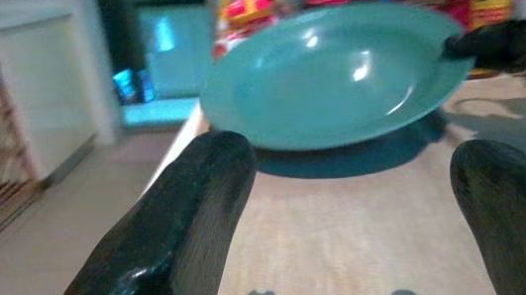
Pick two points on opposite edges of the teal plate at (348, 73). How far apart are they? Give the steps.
Actual size ≈ 20.1 cm
Endpoints: (201, 103), (442, 55)
Size in pixels = √((442 − 201)² + (103 − 55)²) = 246 px
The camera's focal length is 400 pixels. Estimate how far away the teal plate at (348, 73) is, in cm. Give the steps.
Depth = focal length × actual size / size in pixels = 400 × 20.1 / 246 = 32.7 cm
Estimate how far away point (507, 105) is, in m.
0.375
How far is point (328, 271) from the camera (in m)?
0.187
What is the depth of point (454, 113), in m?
0.354
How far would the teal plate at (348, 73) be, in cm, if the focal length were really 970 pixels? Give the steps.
Depth = focal length × actual size / size in pixels = 970 × 20.1 / 246 = 79.3 cm
